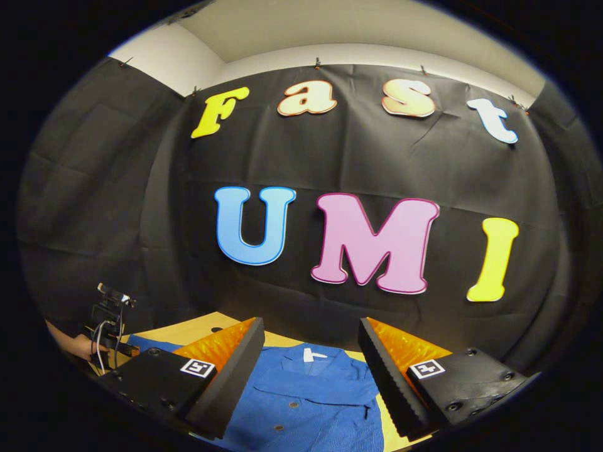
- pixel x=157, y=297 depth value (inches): 28.4
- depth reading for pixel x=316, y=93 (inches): 23.5
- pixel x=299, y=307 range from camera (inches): 24.5
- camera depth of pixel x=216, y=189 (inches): 28.1
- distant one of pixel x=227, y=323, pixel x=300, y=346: pixel x=227, y=323
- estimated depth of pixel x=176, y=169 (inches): 30.7
